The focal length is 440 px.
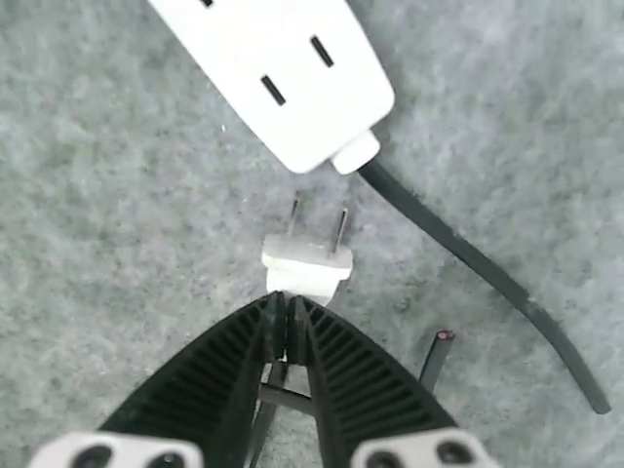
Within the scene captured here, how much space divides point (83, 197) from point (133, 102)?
0.091 feet

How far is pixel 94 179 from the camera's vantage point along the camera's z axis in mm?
109

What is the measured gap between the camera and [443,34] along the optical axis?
0.101 m

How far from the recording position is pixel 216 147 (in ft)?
0.354

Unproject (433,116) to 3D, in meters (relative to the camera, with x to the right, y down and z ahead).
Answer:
(0.028, -0.029, 0.108)

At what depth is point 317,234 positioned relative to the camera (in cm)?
11.8

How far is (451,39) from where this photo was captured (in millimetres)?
102

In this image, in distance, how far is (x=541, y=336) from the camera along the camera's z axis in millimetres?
136

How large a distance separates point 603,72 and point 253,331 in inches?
4.19

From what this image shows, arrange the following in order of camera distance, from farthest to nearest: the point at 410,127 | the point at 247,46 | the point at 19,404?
the point at 19,404 > the point at 410,127 > the point at 247,46

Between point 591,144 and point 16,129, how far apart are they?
14.2cm

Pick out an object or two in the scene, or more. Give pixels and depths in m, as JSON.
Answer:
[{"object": "plug", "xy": [305, 265], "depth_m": 0.118}]

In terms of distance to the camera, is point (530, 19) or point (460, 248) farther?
point (460, 248)

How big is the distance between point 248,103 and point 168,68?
2.5cm

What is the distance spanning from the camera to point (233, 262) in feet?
0.394

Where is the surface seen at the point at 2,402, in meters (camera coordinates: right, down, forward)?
(-0.097, 0.051, 0.133)

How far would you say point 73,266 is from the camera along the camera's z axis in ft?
0.386

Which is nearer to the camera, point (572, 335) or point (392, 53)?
point (392, 53)
